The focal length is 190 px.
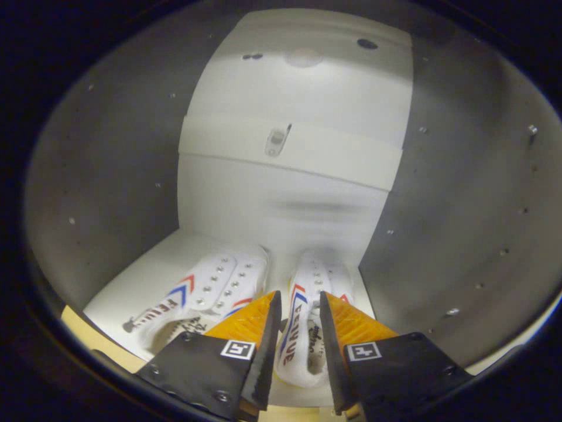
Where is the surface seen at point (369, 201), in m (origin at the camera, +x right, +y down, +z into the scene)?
(0.126, -0.017, 0.256)

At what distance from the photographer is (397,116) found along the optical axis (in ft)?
0.668

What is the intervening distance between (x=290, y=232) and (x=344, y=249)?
0.094 meters

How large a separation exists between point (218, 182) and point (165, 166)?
0.329 ft

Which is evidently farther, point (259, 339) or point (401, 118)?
point (401, 118)

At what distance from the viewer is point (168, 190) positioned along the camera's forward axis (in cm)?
29.1

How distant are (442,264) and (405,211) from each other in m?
0.096

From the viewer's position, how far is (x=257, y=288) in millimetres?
200

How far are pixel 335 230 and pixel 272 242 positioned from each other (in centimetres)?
10.5

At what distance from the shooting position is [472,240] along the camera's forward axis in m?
0.079

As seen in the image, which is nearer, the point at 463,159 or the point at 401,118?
the point at 463,159

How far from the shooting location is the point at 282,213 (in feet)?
0.951

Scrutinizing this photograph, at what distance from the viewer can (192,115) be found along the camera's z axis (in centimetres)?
25.9

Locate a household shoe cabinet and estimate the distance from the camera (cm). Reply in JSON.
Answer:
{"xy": [446, 223], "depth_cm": 11.3}

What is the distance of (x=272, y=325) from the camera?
3.63 inches

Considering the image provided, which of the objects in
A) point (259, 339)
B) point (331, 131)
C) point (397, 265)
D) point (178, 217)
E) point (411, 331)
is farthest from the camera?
point (178, 217)

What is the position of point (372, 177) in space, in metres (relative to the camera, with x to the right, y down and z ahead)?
(0.125, -0.056, 0.243)

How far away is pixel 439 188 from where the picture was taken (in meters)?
0.129
